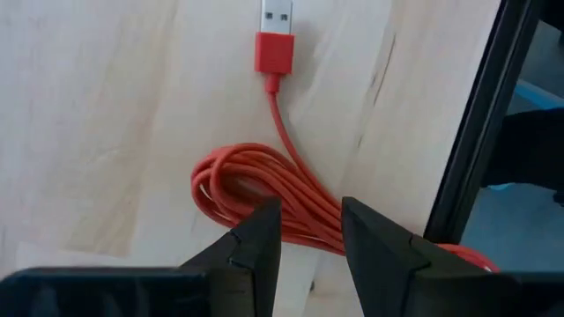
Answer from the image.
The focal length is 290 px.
please estimate depth for the black frame rail at [480, 132]
[A] 44.7 cm [B] 25.7 cm [C] 8.5 cm [D] 14.8 cm
=> D
Please compute the straight-line distance between the black frame rail at [480, 132] and the spot at [338, 291].
[A] 26.0 cm [B] 7.5 cm [C] 17.2 cm [D] 11.3 cm
=> D
please estimate depth for the spot at [419, 178]
[A] 24.0 cm [B] 9.4 cm [C] 15.0 cm [D] 38.5 cm
=> C
Looking at this photo, what's the depth of the spot at [356, 90]?
[A] 13.6 cm [B] 7.1 cm
=> A
From the camera, how far is the spot at [401, 95]?
[A] 14.0 cm [B] 7.3 cm [C] 3.9 cm [D] 26.7 cm
=> A
Find the distance between the spot at [202, 177] and the camera.
[A] 16.9 cm [B] 8.3 cm [C] 11.8 cm [D] 5.8 cm
=> C
